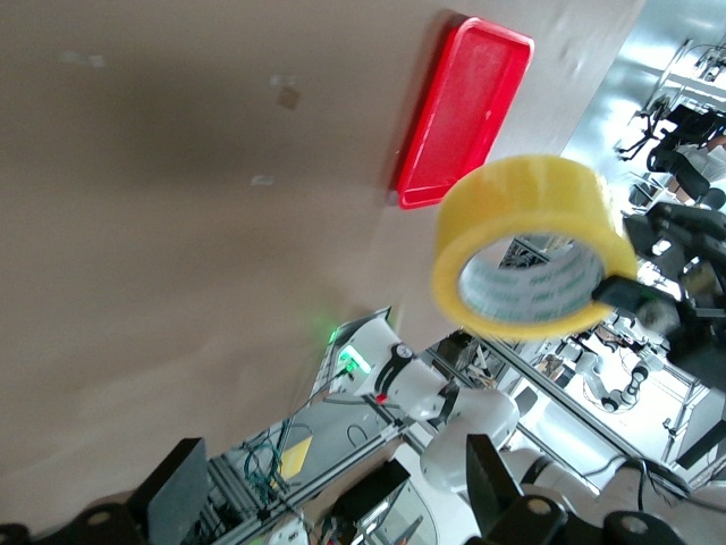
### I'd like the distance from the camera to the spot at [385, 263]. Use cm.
96.5 centimetres

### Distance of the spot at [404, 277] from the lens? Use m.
1.075 metres

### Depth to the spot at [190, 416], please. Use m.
0.778 metres

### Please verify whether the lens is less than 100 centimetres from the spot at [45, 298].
yes

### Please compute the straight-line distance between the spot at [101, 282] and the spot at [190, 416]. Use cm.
36.3 centimetres

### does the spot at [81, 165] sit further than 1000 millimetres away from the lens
no

